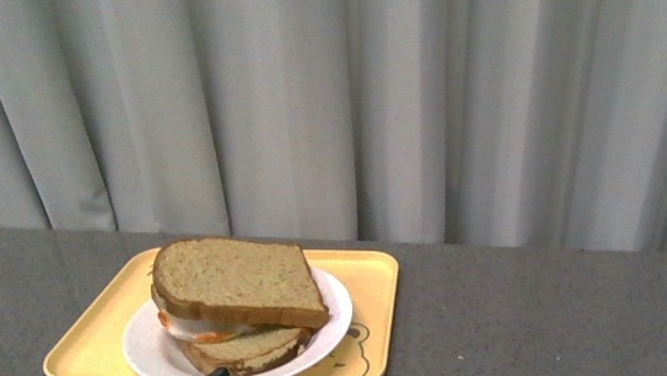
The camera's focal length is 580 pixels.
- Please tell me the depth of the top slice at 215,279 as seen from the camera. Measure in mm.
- 496 millimeters
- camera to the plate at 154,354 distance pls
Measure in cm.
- 49.6 centimeters
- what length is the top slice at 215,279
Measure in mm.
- 137 millimeters
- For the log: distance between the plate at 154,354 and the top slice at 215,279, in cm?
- 8.4 centimeters
